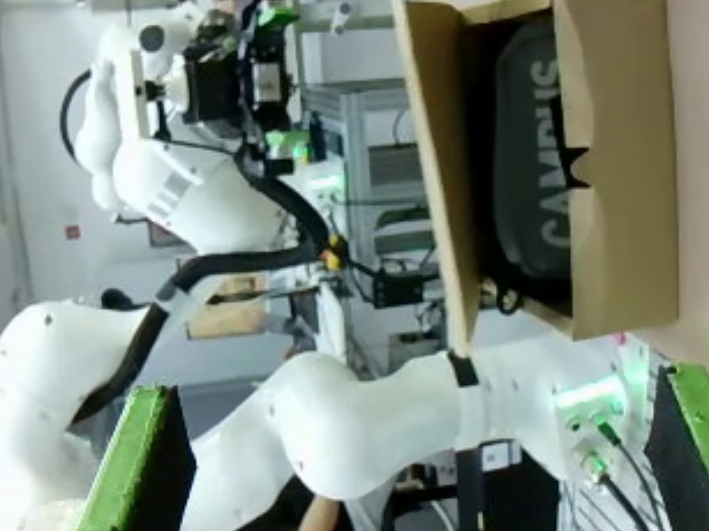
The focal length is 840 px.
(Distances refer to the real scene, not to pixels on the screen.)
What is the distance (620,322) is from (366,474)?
383mm

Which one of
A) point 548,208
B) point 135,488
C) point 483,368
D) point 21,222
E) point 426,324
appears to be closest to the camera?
point 135,488

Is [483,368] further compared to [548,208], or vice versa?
[483,368]

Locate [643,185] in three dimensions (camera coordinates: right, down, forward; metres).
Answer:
(0.201, -0.053, 0.561)

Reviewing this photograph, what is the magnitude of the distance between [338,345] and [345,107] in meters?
0.701

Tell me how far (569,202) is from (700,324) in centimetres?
12.8

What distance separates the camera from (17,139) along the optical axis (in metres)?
5.214

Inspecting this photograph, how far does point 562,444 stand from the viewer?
0.921 meters

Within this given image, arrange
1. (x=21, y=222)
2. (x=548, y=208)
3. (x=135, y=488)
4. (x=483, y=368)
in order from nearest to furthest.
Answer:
1. (x=135, y=488)
2. (x=548, y=208)
3. (x=483, y=368)
4. (x=21, y=222)

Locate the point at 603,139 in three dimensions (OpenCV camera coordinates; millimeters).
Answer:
(174, -86, 565)

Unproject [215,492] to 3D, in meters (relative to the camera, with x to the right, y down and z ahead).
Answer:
(-0.144, 0.239, 0.854)

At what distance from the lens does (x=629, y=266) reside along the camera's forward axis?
573 mm

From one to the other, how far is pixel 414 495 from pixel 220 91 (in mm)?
2827

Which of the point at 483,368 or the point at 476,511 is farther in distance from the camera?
the point at 476,511

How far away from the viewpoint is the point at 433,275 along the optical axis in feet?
8.193

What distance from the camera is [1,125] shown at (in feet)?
16.626

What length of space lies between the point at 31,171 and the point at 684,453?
5.656 meters

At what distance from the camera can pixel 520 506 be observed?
2.110 meters

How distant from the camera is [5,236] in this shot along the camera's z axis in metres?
5.173

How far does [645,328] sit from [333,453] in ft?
1.192

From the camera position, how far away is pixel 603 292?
1.886 ft

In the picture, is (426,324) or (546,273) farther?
(426,324)

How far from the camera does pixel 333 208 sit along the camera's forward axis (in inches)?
93.98
